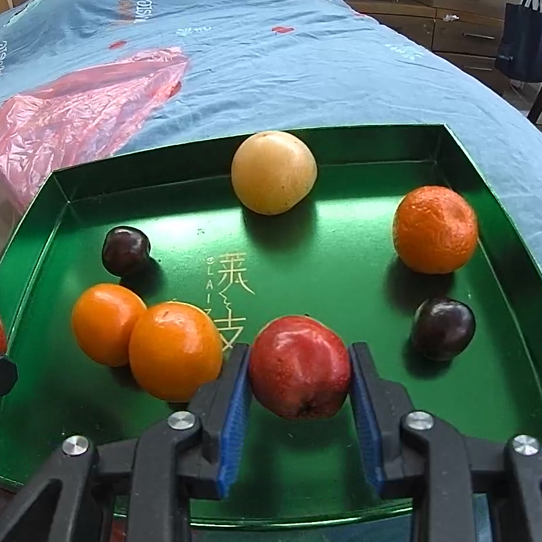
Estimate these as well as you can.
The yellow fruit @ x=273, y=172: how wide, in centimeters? Approximately 5.0 cm.
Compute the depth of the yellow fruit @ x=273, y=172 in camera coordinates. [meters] The depth is 0.195 m.
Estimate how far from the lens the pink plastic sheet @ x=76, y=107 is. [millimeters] Around 356 mm.
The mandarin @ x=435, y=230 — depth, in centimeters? Approximately 15.8 cm.
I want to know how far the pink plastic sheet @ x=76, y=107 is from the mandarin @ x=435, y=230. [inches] The distance is about 16.9 in.
